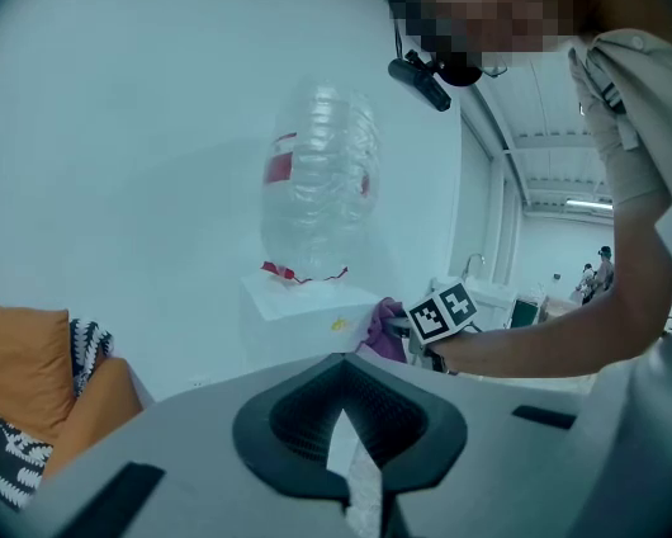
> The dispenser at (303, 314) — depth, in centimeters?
32.2 centimeters.
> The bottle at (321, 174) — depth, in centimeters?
34.4 centimeters.
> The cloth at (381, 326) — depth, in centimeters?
41.3 centimeters.
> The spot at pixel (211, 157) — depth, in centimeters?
47.6 centimeters.
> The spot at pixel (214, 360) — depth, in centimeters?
58.8 centimeters.
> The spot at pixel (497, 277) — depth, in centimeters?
300.8 centimeters.
